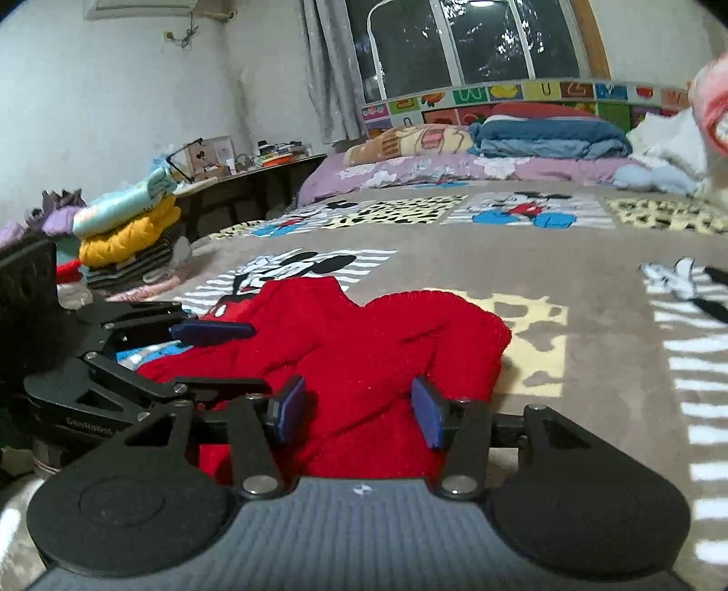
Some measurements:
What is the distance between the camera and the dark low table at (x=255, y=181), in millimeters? Roughly 2137 mm from the viewpoint.
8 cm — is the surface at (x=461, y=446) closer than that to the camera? Yep
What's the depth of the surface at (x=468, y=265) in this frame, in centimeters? That's 36.2 cm.
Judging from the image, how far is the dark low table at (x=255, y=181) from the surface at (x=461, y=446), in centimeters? That's roughly 237.4 cm.
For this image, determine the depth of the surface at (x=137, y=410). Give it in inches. That's 4.7 in.
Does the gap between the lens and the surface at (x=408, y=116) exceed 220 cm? Nope
